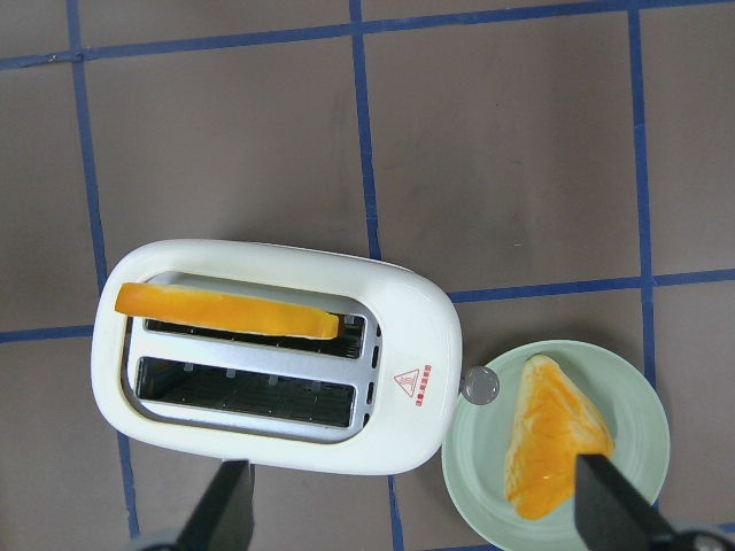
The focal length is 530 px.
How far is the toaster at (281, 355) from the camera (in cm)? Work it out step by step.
Real size ≈ 21.9 cm
Edge pixels: (93, 332), (459, 378)
Size in pixels = sqrt((459 - 93)^2 + (378 - 332)^2) = 369 px
Distance from the camera = focal length * real size / size in pixels = 530 * 21.9 / 369 = 31.5 cm
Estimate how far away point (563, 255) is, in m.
0.473
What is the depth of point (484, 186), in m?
0.468
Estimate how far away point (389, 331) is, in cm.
31.4
